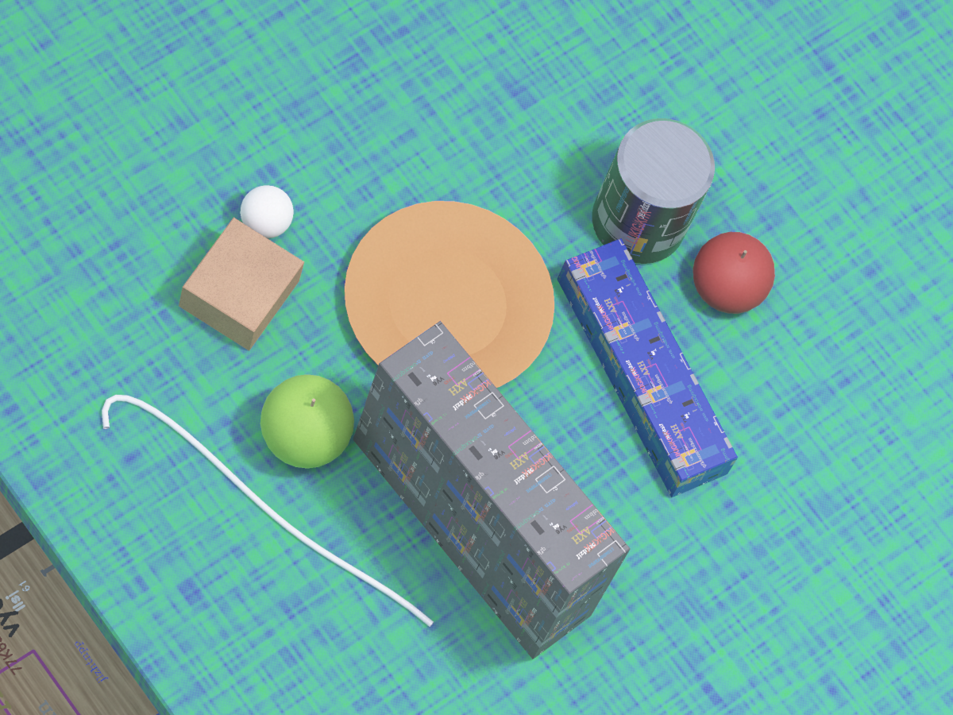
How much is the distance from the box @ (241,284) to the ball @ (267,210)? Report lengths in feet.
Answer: 0.2 feet
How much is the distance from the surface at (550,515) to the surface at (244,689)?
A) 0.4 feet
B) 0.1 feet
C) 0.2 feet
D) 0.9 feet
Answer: D
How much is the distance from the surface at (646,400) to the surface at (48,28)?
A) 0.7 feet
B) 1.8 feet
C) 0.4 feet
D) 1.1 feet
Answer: B
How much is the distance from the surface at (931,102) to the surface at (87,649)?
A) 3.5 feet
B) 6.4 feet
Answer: A
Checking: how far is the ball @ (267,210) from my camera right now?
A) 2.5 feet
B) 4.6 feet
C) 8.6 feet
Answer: C
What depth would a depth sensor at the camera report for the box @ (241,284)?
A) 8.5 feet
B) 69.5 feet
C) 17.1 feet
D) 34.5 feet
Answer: A
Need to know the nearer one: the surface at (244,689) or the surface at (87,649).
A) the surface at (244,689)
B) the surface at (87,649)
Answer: A
